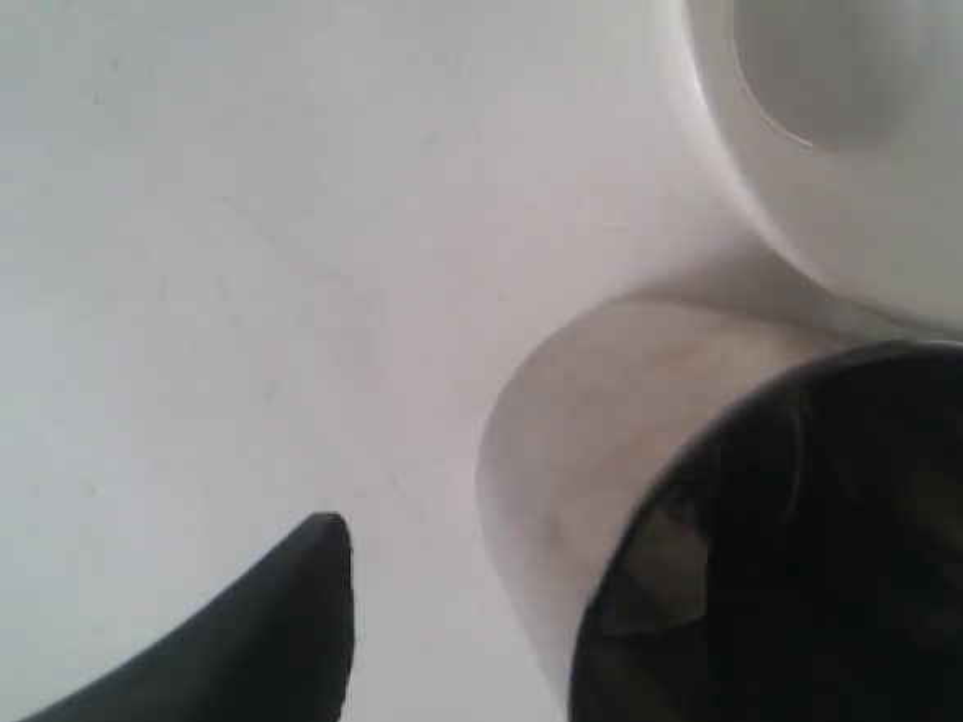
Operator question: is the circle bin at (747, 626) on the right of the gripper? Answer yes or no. Yes.
